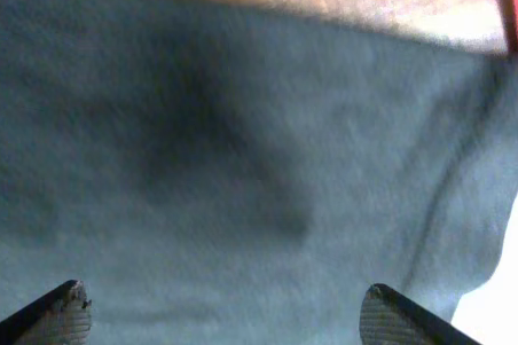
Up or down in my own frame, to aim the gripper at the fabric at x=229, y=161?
up

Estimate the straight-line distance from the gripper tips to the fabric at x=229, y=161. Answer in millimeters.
38

